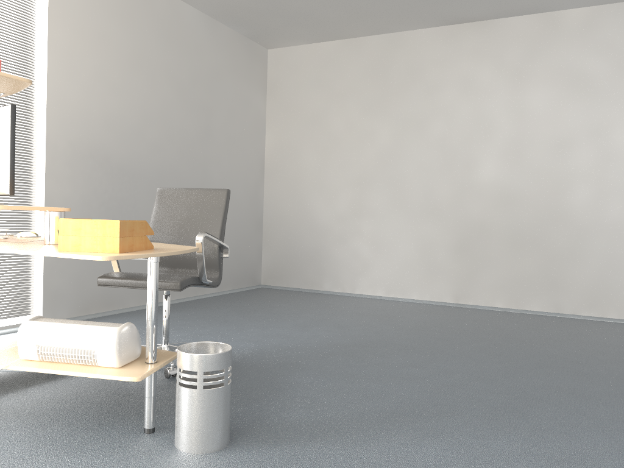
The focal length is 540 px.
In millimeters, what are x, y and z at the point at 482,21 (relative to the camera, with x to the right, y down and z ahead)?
(1768, -2204, 5609)

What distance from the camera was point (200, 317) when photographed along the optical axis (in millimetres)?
4672

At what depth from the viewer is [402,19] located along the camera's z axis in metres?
5.63

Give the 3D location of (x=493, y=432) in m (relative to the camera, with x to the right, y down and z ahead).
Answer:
(0.76, 0.84, 2.27)

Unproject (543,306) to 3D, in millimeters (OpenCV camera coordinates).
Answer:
(2304, 718, 5370)

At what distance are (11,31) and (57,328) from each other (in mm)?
2789

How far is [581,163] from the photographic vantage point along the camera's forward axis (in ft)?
17.1

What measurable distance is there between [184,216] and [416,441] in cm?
193

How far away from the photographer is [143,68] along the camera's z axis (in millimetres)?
4907

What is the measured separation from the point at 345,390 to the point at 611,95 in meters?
4.10

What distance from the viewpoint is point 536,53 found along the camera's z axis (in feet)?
17.7

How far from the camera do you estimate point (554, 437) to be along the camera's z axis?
7.34 feet

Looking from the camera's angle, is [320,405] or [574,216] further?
[574,216]

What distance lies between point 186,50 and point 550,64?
3615 millimetres

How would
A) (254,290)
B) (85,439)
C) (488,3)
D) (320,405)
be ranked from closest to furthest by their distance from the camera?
(85,439) → (320,405) → (488,3) → (254,290)

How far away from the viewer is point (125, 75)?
15.5ft

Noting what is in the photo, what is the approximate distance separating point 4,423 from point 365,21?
16.4ft

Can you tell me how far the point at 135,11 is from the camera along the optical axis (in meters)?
4.80

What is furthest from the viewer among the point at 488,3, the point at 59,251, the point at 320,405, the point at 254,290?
the point at 254,290

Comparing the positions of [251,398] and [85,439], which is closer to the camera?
[85,439]

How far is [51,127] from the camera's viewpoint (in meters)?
4.09

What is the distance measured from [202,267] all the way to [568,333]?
3.19 meters

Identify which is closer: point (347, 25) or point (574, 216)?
point (574, 216)
